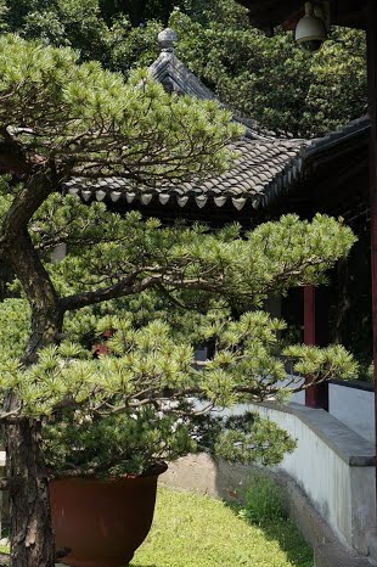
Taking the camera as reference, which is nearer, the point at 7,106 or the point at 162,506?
the point at 7,106

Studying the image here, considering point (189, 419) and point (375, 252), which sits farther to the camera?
point (375, 252)

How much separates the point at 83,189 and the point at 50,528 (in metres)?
5.04

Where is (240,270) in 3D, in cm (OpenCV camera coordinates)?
(20, -5, 386)

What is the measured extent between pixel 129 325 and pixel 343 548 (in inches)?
99.7

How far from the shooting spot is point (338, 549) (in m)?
5.39

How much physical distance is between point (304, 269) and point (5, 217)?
1.19 meters

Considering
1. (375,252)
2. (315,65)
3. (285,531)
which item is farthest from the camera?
(315,65)

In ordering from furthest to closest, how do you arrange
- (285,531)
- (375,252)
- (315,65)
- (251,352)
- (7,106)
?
(315,65)
(285,531)
(375,252)
(251,352)
(7,106)

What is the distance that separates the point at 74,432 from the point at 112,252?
78cm

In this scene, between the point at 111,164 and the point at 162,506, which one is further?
the point at 162,506

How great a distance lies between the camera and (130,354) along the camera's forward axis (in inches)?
124

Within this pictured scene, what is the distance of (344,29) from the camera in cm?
1755

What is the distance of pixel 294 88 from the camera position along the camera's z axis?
17330mm

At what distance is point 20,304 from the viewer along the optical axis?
15.1 ft

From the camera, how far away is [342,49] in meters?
16.7

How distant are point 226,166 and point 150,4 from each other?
20897mm

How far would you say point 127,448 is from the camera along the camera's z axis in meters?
3.92

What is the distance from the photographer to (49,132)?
10.8 feet

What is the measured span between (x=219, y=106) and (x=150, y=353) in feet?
3.06

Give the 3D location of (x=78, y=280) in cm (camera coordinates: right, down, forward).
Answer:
(-49, -1, 439)

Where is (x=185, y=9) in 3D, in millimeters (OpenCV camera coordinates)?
(-56, -6342, 22095)

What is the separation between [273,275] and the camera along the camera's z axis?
12.7 feet
